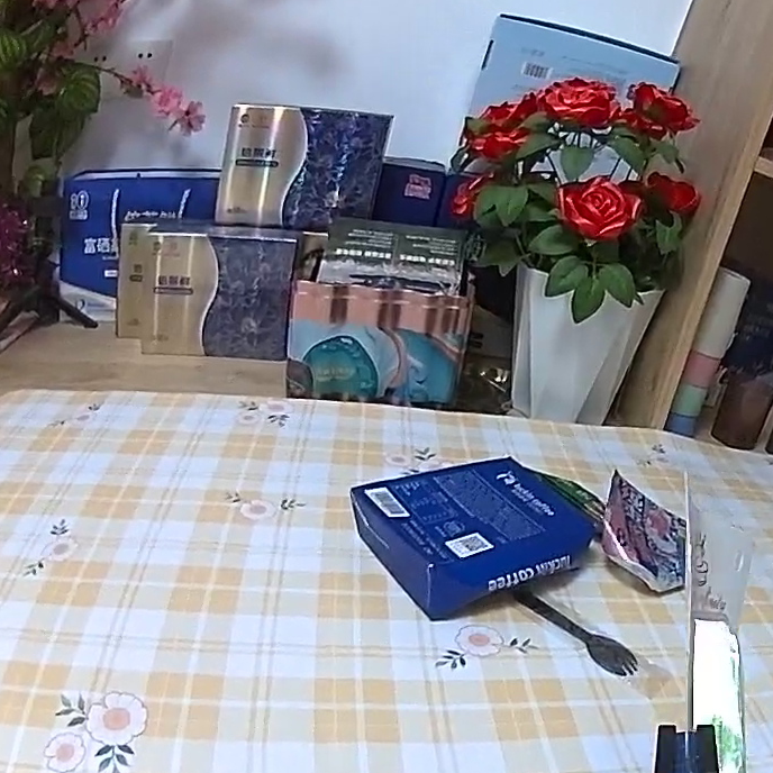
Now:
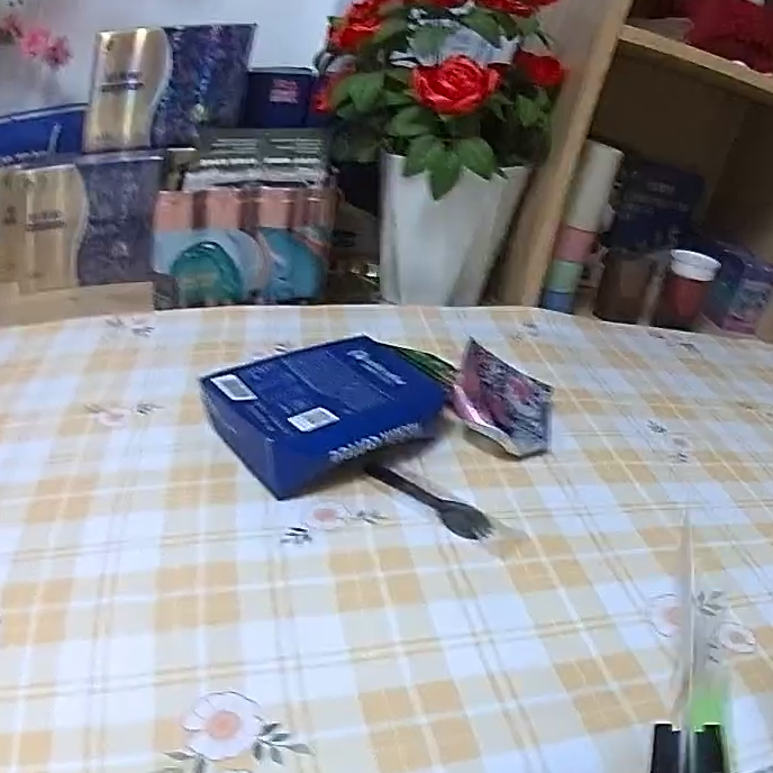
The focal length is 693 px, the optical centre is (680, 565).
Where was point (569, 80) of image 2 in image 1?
[702, 206]
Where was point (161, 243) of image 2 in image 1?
[296, 330]
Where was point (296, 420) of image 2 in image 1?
[452, 545]
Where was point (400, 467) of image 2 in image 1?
[548, 596]
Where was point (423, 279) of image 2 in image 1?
[555, 394]
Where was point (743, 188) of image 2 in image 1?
out of view
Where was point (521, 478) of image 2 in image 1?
[662, 614]
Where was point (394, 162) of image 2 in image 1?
[534, 277]
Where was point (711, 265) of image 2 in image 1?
out of view
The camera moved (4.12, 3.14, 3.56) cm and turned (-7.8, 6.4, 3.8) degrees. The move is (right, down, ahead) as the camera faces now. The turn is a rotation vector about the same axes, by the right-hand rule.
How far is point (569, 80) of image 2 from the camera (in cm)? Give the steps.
In image 1: (702, 206)
Lens distortion: too large to triangulate
Depth by eye: about 61.9 cm
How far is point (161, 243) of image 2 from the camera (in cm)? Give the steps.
In image 1: (296, 330)
Lens distortion: too large to triangulate
Depth by eye: about 49.3 cm
